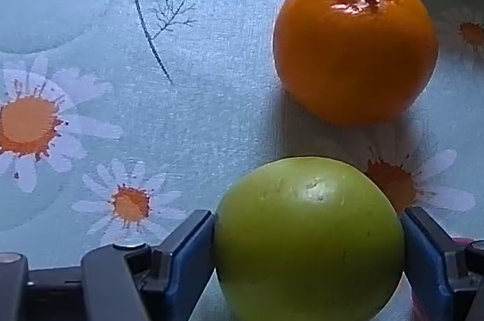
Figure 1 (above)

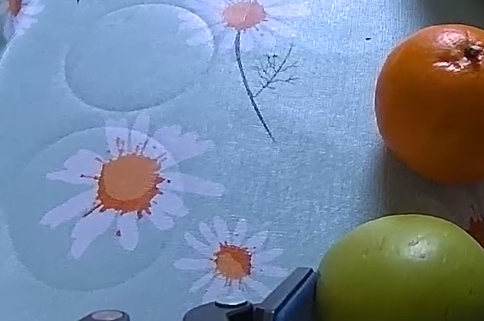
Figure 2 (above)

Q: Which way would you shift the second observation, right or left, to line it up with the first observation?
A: left
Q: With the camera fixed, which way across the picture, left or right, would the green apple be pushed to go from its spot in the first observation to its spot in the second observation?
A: right
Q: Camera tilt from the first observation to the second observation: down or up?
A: up
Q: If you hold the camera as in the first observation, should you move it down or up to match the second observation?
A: up
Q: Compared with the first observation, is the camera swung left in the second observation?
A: yes
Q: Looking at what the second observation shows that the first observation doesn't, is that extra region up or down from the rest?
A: up
